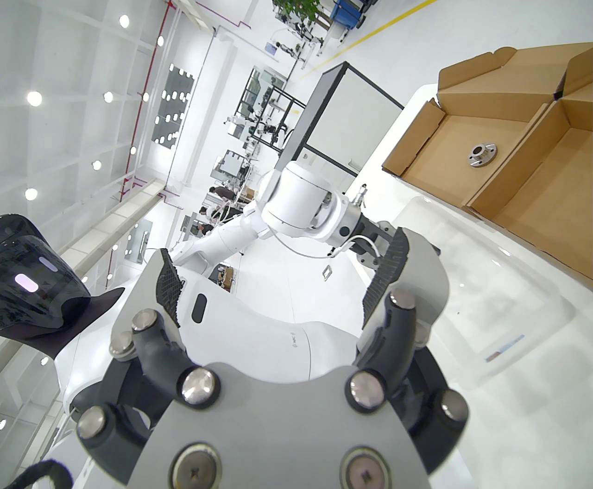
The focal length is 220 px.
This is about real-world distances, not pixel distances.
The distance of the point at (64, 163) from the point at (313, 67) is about 516 centimeters.
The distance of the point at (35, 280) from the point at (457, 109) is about 96 centimeters.
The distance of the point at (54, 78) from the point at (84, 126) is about 94 centimeters.
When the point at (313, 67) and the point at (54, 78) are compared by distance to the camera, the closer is the point at (54, 78).
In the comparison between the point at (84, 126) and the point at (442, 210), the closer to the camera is the point at (442, 210).
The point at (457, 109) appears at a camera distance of 53 centimeters.
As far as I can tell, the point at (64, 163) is 360 centimeters from the camera.
